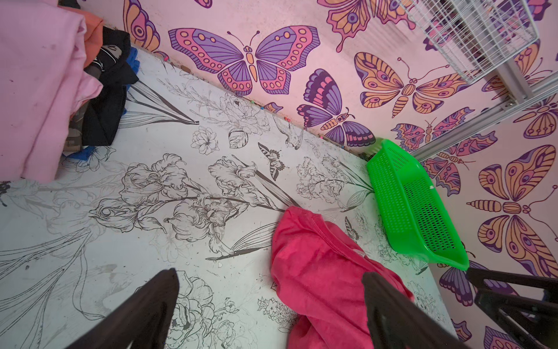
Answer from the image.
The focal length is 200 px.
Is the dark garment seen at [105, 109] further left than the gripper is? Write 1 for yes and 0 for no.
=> 1
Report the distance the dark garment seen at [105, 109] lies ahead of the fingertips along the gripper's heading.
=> approximately 9.0 inches
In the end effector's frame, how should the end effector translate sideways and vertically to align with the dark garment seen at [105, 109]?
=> 9.4 inches left, then 1.4 inches up
